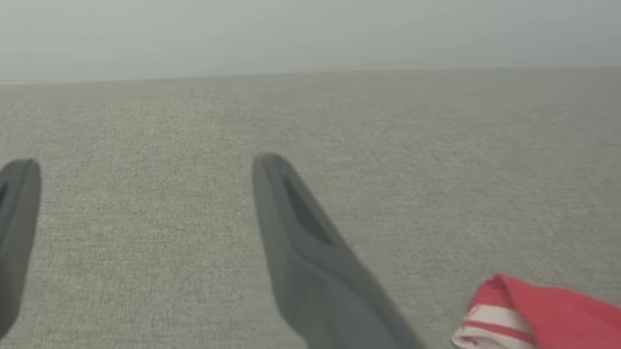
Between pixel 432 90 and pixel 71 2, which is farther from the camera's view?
pixel 71 2

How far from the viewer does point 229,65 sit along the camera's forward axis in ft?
2.033

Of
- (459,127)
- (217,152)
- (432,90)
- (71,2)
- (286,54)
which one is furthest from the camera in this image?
(286,54)

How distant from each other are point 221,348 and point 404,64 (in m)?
0.503

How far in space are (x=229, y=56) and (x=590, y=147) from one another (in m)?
0.375

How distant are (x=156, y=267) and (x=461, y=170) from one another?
0.181 m

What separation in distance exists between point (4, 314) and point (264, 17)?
55.5 centimetres

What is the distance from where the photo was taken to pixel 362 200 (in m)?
0.300

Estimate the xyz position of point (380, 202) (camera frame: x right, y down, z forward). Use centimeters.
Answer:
(3.5, 1.4, 29.9)

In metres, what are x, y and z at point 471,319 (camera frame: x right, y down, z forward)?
(0.061, 0.056, 0.235)

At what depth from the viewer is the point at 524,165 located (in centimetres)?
34.0

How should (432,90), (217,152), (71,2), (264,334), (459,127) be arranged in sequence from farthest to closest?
(71,2) → (432,90) → (459,127) → (217,152) → (264,334)

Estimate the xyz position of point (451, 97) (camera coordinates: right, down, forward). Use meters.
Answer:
(0.098, -0.056, 0.413)

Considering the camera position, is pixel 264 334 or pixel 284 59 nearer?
pixel 264 334

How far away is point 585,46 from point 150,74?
19.68 inches

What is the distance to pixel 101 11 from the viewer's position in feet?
1.818

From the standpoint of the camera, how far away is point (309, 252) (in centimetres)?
8.3

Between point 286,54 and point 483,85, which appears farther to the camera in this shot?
point 286,54

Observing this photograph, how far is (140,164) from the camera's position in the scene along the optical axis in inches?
12.29

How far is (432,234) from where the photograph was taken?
28.3cm

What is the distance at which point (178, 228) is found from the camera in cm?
26.8

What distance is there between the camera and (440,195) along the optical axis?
309 mm

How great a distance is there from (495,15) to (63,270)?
0.562 meters
